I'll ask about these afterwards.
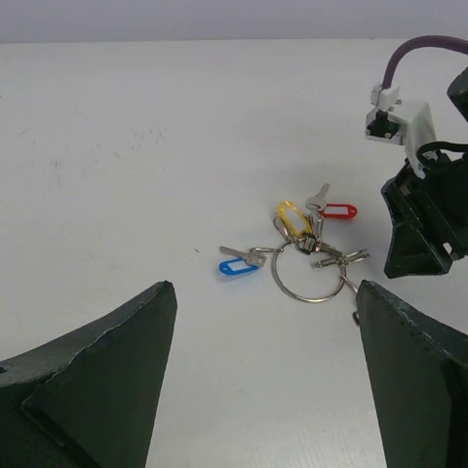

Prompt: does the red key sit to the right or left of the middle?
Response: Right.

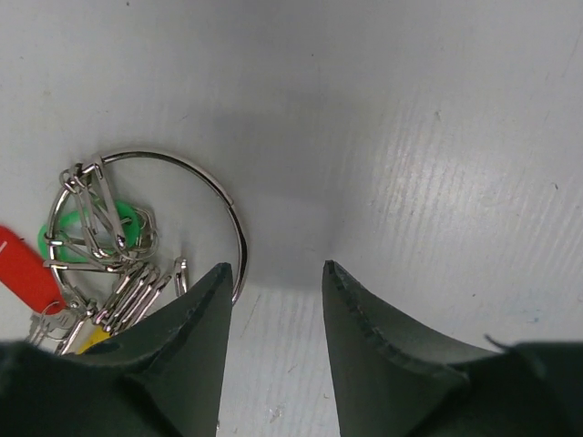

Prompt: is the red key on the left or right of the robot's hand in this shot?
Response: Left.

